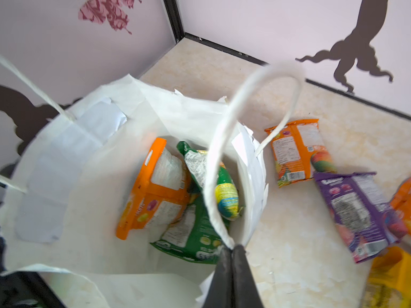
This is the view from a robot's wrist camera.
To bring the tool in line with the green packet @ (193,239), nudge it left.
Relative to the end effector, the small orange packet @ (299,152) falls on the right.
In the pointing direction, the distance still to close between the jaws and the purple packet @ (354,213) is 17.7 cm.
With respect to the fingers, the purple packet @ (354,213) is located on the right.
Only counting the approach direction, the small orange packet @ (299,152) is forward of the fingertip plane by 28.6 cm.
